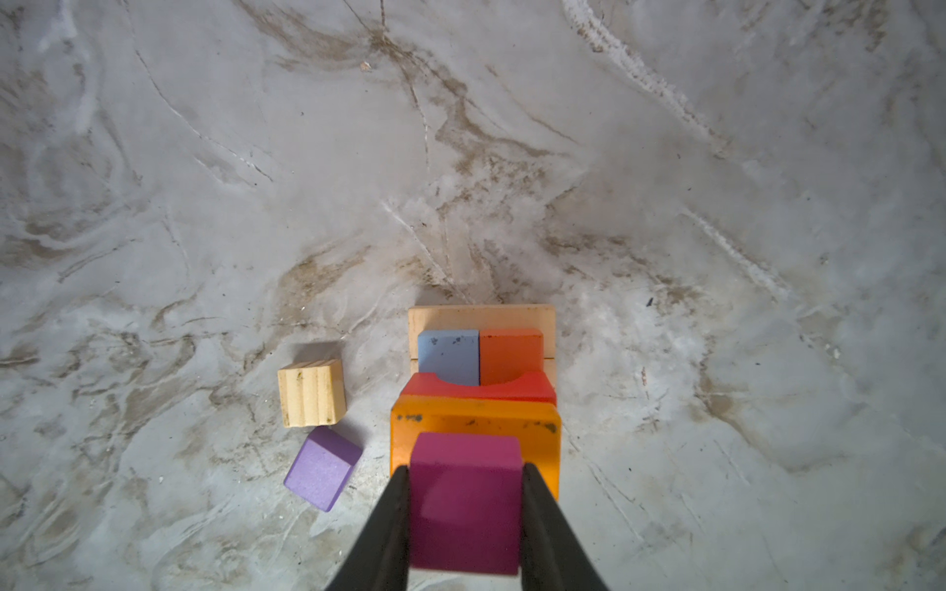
Someone ordered these by distance from the lens, farthest first: the tan ridged block at x=310, y=380, then the magenta cube at x=464, y=471. Is that wrong or correct?
correct

To decrease the gap between the magenta cube at x=464, y=471 and the tan ridged block at x=310, y=380 by moving only the magenta cube at x=464, y=471, do I sweep it right or left in the image?
left

To drag the tan ridged block at x=310, y=380 toward the middle of the image, which side of it do you hold, left or right?
right

Which direction, right or left as seen in the image, should the orange block at x=510, y=347 be nudged to get it closer to the purple cube at x=326, y=458?
left

